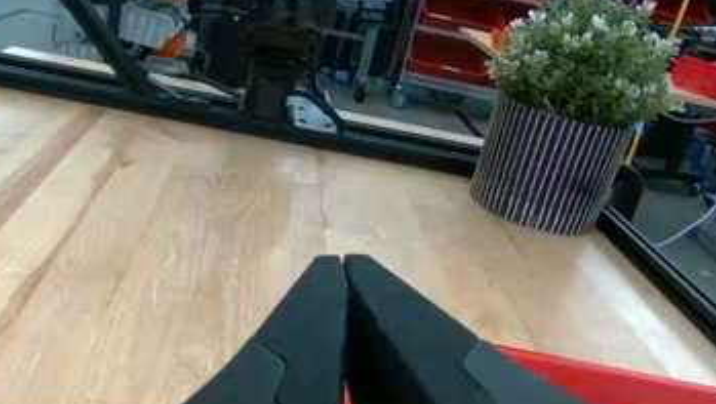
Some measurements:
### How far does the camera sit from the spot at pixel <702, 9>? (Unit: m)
Approx. 3.191 metres.

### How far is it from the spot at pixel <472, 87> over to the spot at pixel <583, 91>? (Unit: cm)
Approx. 296.0 centimetres.

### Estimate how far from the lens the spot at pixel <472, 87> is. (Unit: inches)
Approx. 136.9 inches.

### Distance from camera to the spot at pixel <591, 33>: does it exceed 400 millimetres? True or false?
True.

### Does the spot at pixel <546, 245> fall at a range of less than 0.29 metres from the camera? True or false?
False.

